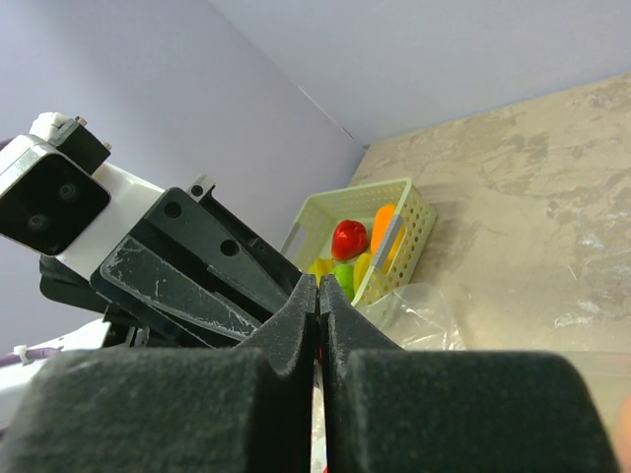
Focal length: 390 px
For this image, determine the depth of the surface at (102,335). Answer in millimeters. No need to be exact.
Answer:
297
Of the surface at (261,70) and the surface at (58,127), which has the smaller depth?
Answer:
surface at (58,127)
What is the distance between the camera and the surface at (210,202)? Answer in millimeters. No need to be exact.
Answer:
203
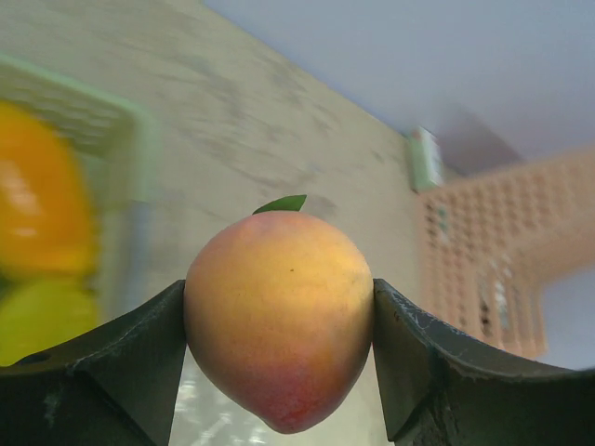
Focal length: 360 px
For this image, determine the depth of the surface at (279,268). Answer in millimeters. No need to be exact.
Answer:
113
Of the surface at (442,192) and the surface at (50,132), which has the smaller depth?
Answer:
surface at (50,132)
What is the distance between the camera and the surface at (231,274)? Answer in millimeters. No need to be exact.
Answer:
114
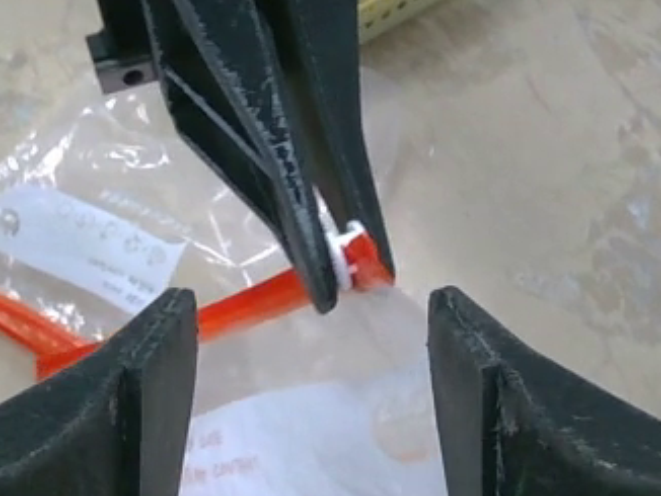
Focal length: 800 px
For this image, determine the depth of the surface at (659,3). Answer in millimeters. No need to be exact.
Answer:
597
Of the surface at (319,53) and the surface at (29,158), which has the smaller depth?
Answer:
surface at (319,53)
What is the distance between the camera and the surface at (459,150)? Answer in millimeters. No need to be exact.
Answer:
541
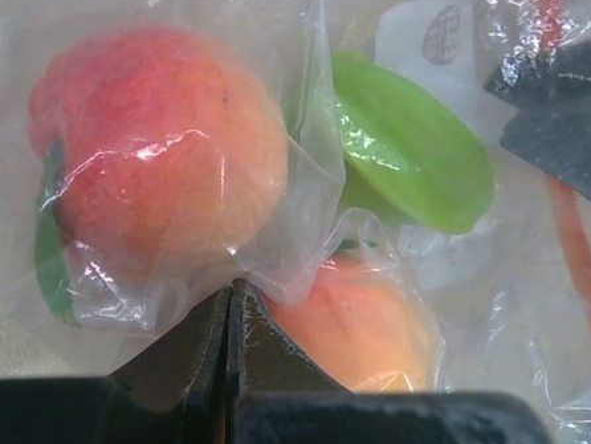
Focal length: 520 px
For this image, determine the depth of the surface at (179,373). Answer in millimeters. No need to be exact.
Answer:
80
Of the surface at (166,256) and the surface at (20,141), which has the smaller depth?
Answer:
surface at (166,256)
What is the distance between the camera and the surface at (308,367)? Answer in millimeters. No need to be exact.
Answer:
86
